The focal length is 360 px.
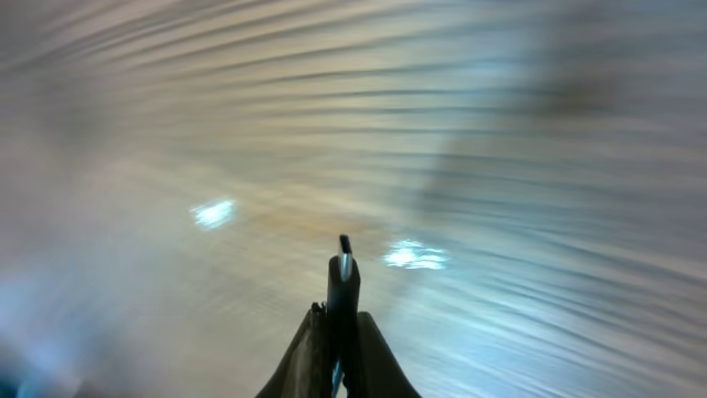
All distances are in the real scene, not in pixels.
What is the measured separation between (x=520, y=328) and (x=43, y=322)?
2.299ft

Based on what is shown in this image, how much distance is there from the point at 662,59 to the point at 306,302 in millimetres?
186

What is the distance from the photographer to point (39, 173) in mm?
339

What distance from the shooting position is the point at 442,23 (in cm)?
11.9

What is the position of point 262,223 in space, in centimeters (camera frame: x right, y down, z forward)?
(-5.0, 1.5, 20.2)

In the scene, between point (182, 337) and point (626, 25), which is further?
point (182, 337)

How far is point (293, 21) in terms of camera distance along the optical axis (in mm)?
145

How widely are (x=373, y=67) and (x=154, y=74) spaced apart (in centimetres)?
13.8

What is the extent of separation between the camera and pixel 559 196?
121 mm

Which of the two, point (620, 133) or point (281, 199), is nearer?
point (620, 133)

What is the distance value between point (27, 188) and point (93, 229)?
119 mm

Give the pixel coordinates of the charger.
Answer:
(346, 264)

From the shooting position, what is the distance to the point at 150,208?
0.847 ft

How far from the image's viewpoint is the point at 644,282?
0.12 metres

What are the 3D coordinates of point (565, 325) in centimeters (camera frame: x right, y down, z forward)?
(8.3, 4.9, 13.7)

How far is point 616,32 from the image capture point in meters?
0.10

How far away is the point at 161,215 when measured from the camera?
253 mm

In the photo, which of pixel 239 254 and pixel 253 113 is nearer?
pixel 253 113
